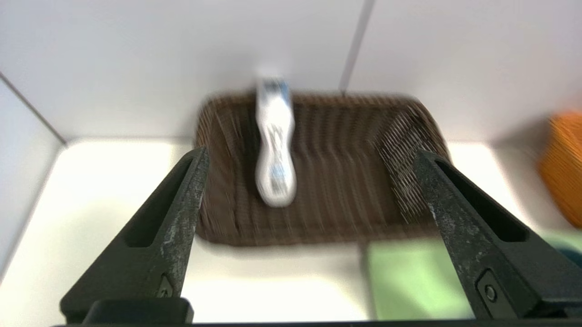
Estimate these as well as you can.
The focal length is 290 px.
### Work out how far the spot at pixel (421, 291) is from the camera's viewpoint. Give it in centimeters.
36.3 cm

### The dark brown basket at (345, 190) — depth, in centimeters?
42.9 cm

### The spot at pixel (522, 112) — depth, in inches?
17.9 in

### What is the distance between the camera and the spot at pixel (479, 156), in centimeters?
49.4 cm

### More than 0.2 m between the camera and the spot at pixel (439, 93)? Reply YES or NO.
YES

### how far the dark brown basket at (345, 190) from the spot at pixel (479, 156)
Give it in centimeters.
25.6 cm

